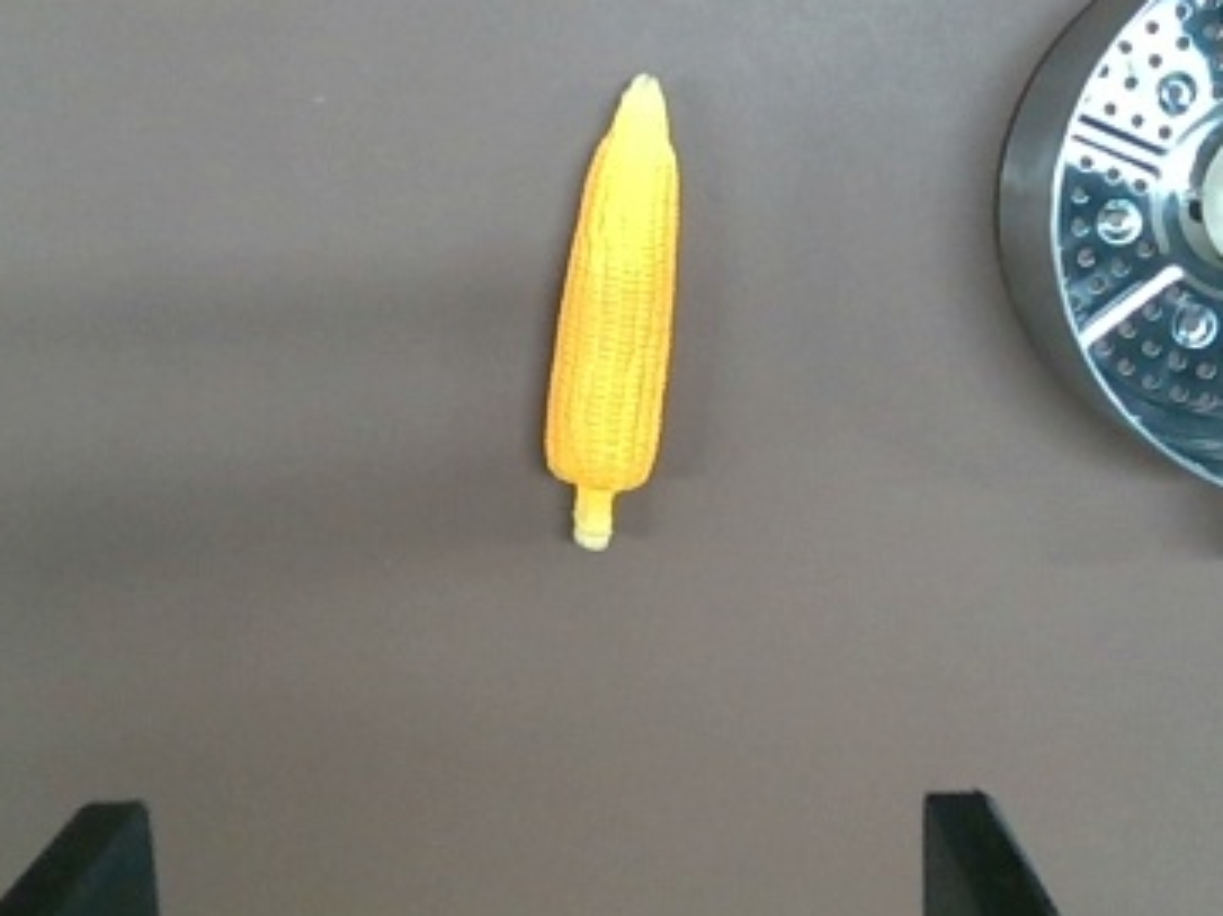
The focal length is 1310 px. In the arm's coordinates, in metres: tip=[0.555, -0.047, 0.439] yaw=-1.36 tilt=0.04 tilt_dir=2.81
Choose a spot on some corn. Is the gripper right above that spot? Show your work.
Corn: pixel (603, 393)
Where the gripper would land: (616, 334)
Offset right in the picture ≈ -0.007 m
Offset up in the picture ≈ -0.026 m
Picture right, in the arm's axes = (cos(yaw), sin(yaw)) = (cos(-1.36), sin(-1.36)) = (0.209, -0.978)
Picture up, in the arm's axes = (-sin(yaw), cos(yaw)) = (0.978, 0.209)
Move = offset right × picture right + offset up × picture up = -0.007 × (0.209, -0.978) + (-0.026) × (0.978, 0.209) = (-0.027, 0.001) m
Goal = tip + move = (0.555, -0.047) + (-0.027, 0.001) = (0.528, -0.046) m
Distance to move = √((-0.027)² + 0.001²) = 0.027 m
Lined up (within 0.02 m)? 0.027 ≥ 0.02, so no
